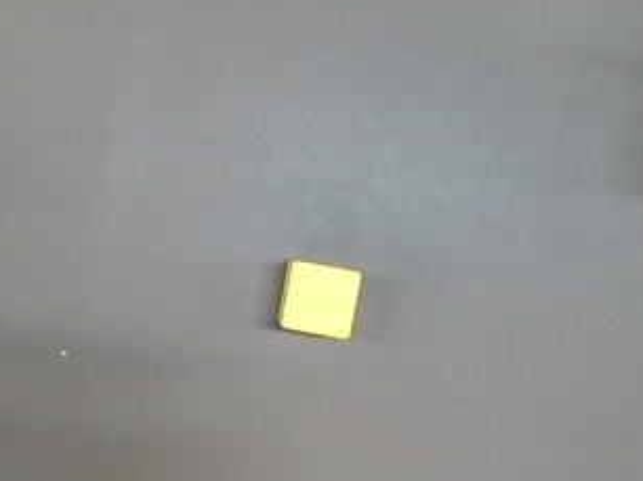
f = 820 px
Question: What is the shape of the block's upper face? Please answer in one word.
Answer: Square

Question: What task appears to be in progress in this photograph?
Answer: The camera appears to be viewing a lone block from above, possibly in preparation for picking it up.

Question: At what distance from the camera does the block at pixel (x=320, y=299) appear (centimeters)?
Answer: The camera is separated from the block at pixel (x=320, y=299) by 58.7 centimetres.

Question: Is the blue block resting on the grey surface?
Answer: The block resting on the grey surface is yellow, not blue.

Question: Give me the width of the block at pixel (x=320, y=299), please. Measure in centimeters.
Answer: For the block at pixel (x=320, y=299), the width is 5.4 centimetres.

